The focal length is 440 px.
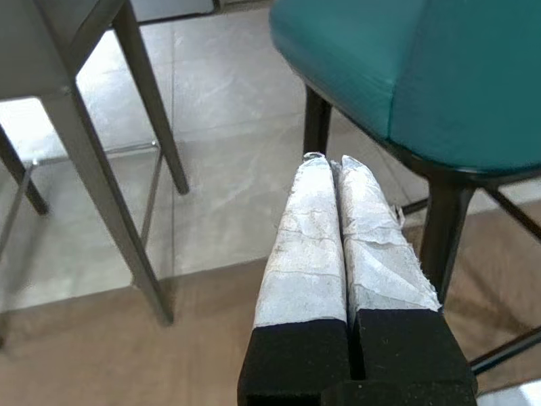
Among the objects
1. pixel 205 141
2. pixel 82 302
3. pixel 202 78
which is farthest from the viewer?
pixel 202 78

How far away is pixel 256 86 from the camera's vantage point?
1.65m

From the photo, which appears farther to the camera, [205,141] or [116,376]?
[205,141]

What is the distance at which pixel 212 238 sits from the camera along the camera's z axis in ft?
3.57

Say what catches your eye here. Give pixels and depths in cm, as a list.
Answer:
- teal stool (504, 53): 27.6 cm

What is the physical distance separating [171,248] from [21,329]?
34.7 centimetres

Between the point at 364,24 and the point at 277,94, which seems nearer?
the point at 364,24

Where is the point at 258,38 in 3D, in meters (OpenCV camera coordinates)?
(-0.049, -0.747, 1.993)

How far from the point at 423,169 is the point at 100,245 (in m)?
0.92

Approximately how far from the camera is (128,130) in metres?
1.52

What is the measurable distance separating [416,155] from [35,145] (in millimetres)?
1438

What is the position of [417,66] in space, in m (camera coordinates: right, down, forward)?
(0.109, -0.100, 0.317)

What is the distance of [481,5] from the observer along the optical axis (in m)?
0.26

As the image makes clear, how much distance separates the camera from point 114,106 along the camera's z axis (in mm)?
1658

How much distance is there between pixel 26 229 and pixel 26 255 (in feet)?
0.34

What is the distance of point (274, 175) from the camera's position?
1.24 meters

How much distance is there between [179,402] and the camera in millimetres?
803

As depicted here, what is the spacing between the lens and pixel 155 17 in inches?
88.73
